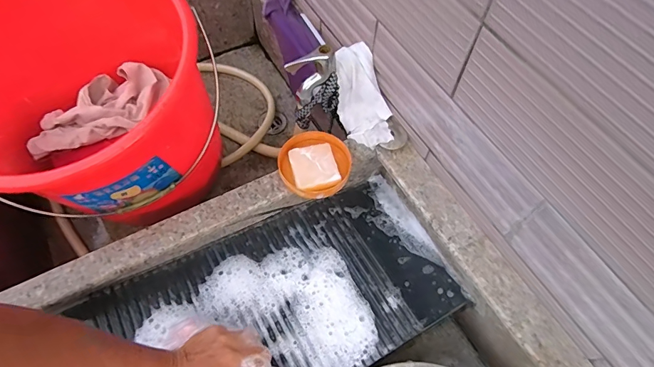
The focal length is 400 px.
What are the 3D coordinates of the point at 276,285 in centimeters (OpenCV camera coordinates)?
(-6.8, 13.8, 54.2)

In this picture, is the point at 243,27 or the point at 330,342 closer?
the point at 330,342

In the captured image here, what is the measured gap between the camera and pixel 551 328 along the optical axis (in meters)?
0.453

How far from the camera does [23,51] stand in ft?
2.008

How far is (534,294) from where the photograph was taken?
47.4 cm

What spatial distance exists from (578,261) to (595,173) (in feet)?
0.335

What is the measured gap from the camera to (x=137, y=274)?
51.9cm

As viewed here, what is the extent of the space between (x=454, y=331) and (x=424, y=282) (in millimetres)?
135

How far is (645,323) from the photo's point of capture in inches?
13.74

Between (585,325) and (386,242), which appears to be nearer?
(585,325)

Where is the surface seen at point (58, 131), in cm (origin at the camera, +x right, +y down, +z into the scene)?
(-42.3, -8.1, 63.0)

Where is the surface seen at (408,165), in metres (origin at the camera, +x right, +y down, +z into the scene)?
(0.114, -0.025, 0.557)

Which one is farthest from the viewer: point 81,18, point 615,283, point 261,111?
point 261,111

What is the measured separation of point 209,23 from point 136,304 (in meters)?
0.628

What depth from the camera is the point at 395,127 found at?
0.580 metres

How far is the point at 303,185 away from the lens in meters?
0.515

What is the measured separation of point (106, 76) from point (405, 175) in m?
0.547

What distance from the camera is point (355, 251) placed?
59.5cm

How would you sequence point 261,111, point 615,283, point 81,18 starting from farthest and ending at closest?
point 261,111, point 81,18, point 615,283

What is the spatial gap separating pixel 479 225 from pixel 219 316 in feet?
1.155

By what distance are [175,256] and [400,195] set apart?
349mm

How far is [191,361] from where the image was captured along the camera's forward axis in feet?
1.384

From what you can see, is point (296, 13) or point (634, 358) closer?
point (634, 358)
